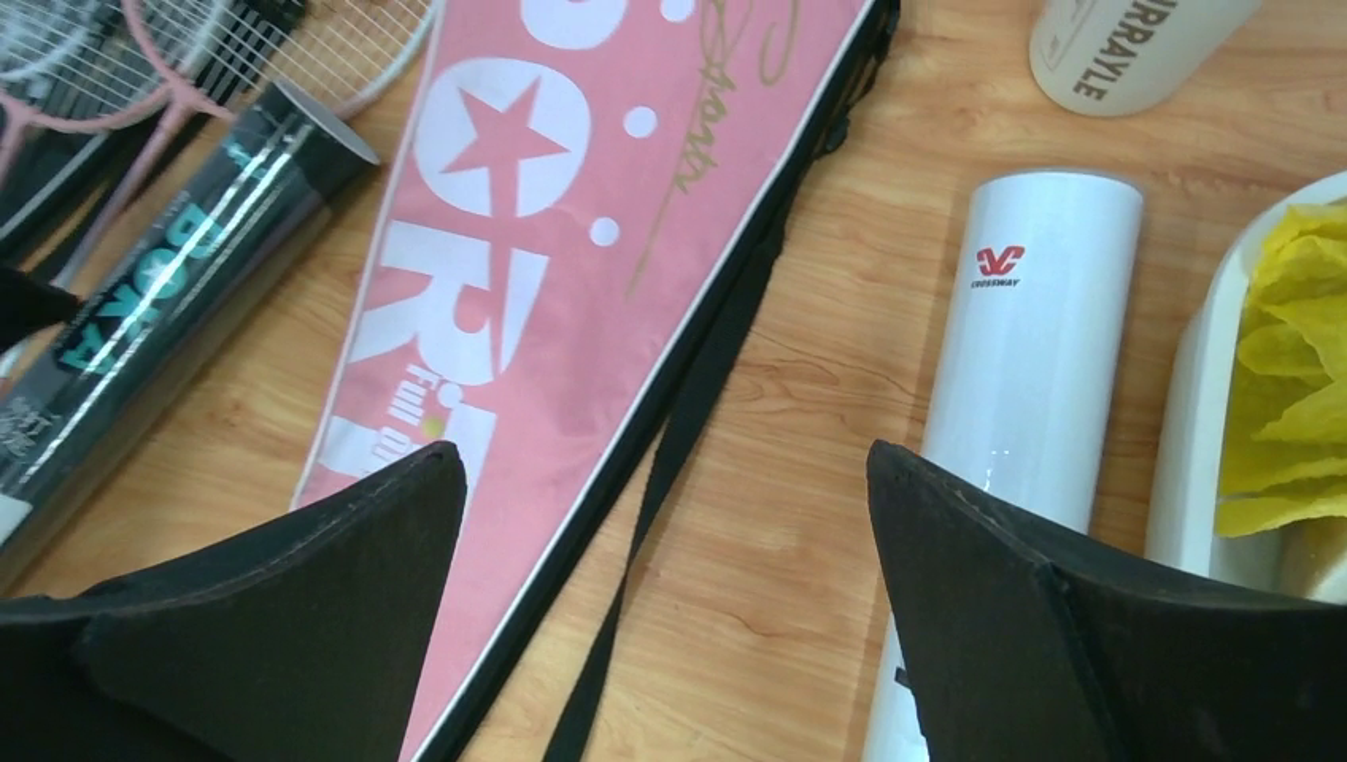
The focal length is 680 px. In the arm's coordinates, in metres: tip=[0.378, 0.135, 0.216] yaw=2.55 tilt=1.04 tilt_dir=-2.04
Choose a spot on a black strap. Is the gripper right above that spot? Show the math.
Black strap: at (726, 334)
Spot straight below the gripper: (742, 472)
Error right in the image ≈ -0.006 m
Error up in the image ≈ 0.070 m
Image right, in the arm's axes = (cos(yaw), sin(yaw)) = (cos(2.55), sin(2.55)) = (-0.830, 0.558)
Image up, in the arm's axes = (-sin(yaw), cos(yaw)) = (-0.558, -0.830)
Move = error right × image right + error up × image up = -0.006 × (-0.830, 0.558) + 0.070 × (-0.558, -0.830) = (-0.034, -0.061) m
Goal = tip + move = (0.378, 0.135) + (-0.034, -0.061) = (0.344, 0.074) m
Distance to move = √((-0.034)² + (-0.061)²) = 0.070 m
Lined up (within 0.02 m)? 0.070 ≥ 0.02, so no
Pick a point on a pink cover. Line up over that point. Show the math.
Pink cover: at (610, 111)
Spot straight below the gripper: (742, 472)
Error right in the image ≈ -0.065 m
Error up in the image ≈ 0.194 m
Image right, in the arm's axes = (cos(yaw), sin(yaw)) = (cos(2.55), sin(2.55)) = (-0.830, 0.558)
Image up, in the arm's axes = (-sin(yaw), cos(yaw)) = (-0.558, -0.830)
Move = error right × image right + error up × image up = -0.065 × (-0.830, 0.558) + 0.194 × (-0.558, -0.830) = (-0.054, -0.197) m
Goal = tip + move = (0.378, 0.135) + (-0.054, -0.197) = (0.324, -0.062) m
Distance to move = √((-0.054)² + (-0.197)²) = 0.204 m
Lined up to begin with (within 0.02 m)? 0.204 ≥ 0.02, so no
